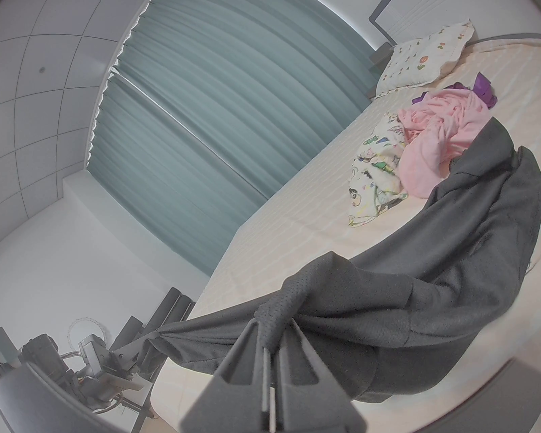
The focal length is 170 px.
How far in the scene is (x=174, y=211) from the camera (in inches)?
82.18

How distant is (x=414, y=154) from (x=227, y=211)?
189.4 centimetres

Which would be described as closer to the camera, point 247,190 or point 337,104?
point 337,104

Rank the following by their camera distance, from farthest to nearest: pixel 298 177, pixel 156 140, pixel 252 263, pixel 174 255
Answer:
pixel 174 255 > pixel 156 140 > pixel 298 177 > pixel 252 263

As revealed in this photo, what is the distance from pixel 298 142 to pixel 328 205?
1181 millimetres

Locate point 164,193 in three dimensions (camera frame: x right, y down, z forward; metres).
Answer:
(-1.329, -0.305, 1.977)

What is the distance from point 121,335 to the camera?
1265mm

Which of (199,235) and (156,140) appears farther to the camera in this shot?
(199,235)

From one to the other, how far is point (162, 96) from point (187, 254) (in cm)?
208.8

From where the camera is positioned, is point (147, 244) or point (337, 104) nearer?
point (337, 104)

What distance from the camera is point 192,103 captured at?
1437mm

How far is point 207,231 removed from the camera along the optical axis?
7.137 feet

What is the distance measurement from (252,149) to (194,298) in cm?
209.5

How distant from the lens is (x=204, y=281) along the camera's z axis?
8.074 ft

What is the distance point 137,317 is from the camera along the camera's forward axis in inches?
64.21

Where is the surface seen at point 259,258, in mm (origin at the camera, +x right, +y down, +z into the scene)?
(-43, 159, 660)

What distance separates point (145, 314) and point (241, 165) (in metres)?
2.161

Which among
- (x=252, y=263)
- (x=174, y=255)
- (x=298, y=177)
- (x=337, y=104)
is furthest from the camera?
(x=174, y=255)

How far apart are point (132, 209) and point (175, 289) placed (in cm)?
134.8

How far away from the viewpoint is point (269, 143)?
1.552 meters

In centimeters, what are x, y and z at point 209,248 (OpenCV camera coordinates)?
(-84.3, 43.5, 231.9)

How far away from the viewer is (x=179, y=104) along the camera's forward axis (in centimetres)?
144.5

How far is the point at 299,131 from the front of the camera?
1.464 meters
